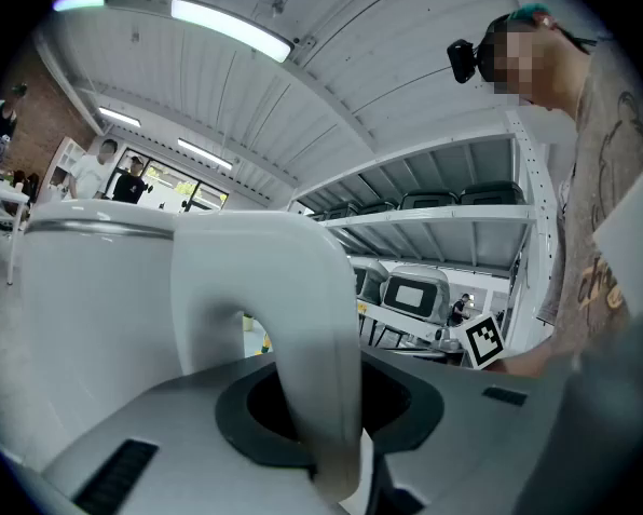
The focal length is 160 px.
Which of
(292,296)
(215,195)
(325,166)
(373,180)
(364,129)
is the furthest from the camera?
(215,195)

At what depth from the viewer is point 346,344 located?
0.059 meters

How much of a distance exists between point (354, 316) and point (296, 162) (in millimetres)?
3226

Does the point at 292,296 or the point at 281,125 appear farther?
the point at 281,125

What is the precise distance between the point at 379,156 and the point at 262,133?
1842 mm

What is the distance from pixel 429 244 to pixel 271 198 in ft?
15.421

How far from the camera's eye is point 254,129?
6.931 ft

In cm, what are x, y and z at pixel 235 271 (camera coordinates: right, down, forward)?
(-3.3, 0.5, 5.9)

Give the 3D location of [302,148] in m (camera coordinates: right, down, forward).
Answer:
(-0.303, -1.737, 2.323)

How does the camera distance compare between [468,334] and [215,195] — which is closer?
[468,334]

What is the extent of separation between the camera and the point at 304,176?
308.7 centimetres

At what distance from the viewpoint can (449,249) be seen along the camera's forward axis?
787 mm

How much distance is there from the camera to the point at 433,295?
59.7cm

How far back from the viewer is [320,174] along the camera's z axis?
2.765 meters

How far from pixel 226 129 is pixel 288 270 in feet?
10.836

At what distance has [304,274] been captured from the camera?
58mm

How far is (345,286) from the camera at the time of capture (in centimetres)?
6.1

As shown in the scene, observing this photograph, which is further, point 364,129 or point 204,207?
point 204,207

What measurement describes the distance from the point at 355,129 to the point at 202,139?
10.344 ft

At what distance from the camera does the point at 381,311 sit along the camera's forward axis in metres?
0.582

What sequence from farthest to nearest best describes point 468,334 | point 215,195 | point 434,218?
1. point 215,195
2. point 434,218
3. point 468,334

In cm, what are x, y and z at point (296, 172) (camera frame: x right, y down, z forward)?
(-50.6, -170.2, 303.3)

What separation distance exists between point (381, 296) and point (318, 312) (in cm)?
81.6
